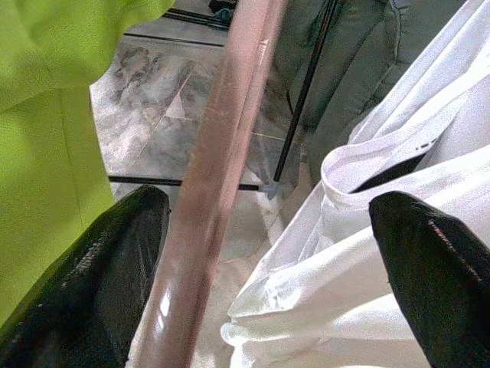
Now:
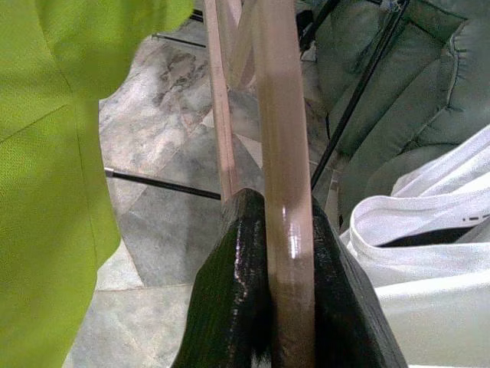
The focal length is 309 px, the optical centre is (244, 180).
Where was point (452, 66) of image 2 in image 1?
[395, 23]
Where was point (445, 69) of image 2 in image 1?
[390, 27]
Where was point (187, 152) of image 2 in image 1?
[155, 145]
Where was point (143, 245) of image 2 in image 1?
hidden
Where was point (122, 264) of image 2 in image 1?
hidden
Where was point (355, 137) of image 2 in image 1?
[317, 108]
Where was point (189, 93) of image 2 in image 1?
[147, 86]
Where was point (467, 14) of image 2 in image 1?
out of view
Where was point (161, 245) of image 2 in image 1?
hidden
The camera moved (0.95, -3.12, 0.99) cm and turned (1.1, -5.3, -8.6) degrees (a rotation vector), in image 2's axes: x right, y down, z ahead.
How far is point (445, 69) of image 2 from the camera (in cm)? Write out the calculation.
In image 1: (390, 27)
Lens distortion: small
Without the rotation = (390, 27) rotated by (-1.1, 5.3, 8.6) degrees = (447, 53)
Shift in y = 53 - 69 = -16 px
Pixels from centre = 53 - 180 = -127 px
Depth = (focal length * move down - pixels from centre * move ahead) / shift = (309 * (-3.12) - (-127) * 0.99) / (-16) = (-964.08 - (-125.73)) / (-16) = -838.35 / (-16) = 52.4 cm
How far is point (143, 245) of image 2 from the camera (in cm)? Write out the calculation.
In image 1: hidden, so can't triangulate
Depth by eye: about 72.8 cm
